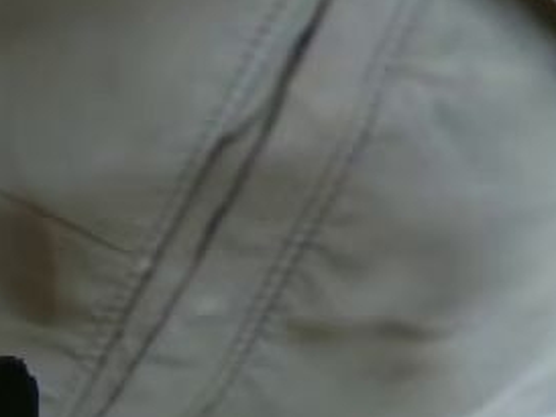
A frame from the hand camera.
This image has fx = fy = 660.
Input: I need to know if the surface at (335, 232) is closer than 3.4 inches to the camera. (Y/N)
Output: N
Input: Of the surface at (355, 399) and the surface at (267, 147), which one is farther from the camera?
Output: the surface at (355, 399)
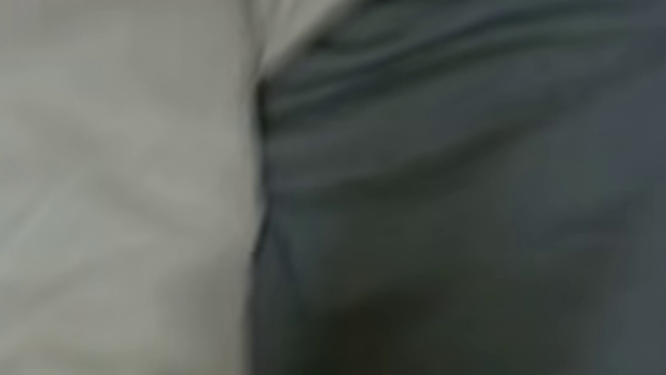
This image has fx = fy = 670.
Input: I need to know if the surface at (480, 134) is closer than 19 inches to the camera. (Y/N)
Output: Y
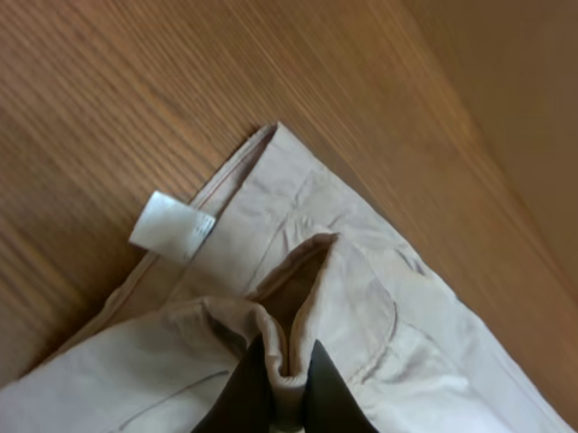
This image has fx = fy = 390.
Input: I need to know if the surface at (195, 122) is closer than 20 inches to the camera. (Y/N)
Output: Y
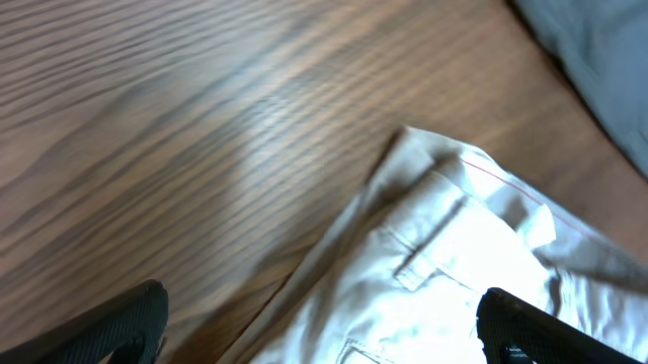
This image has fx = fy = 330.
Input: I need to know if the surface at (419, 200) is closer than 10 inches to the camera. (Y/N)
Output: Y
